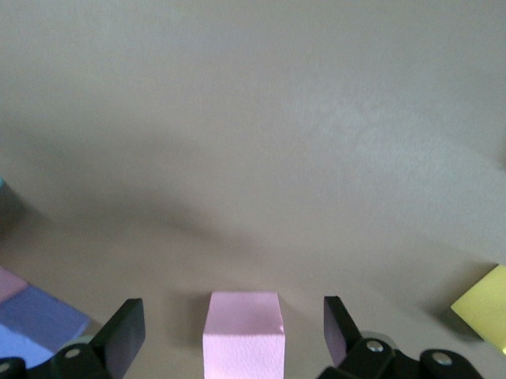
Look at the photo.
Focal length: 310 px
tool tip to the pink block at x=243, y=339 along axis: 4.9 cm
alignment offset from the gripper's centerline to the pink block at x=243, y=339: right: 0.3 cm, down: 5.4 cm
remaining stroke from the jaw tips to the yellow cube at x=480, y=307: 9.5 cm
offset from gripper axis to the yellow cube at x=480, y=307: right: 21.0 cm, down: 5.5 cm
